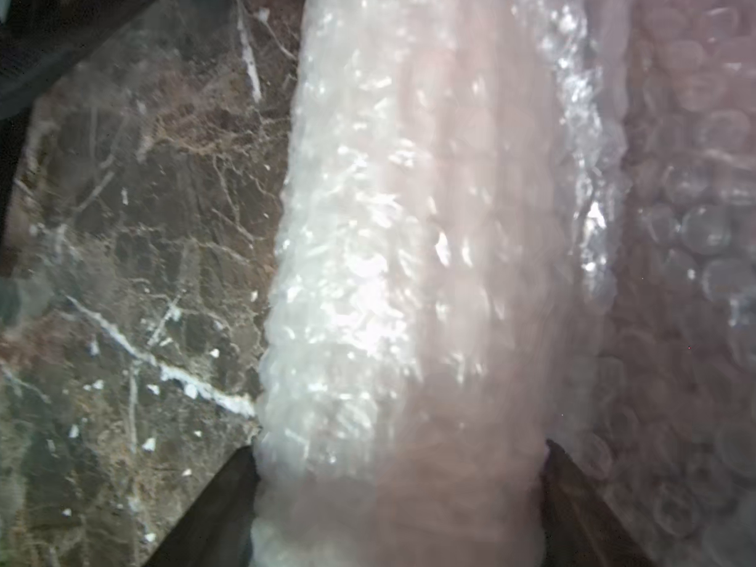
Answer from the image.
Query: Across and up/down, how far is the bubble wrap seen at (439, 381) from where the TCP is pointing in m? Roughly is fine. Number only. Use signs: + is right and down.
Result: [0.01, -0.03]
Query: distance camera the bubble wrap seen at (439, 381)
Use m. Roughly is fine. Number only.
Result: 0.08
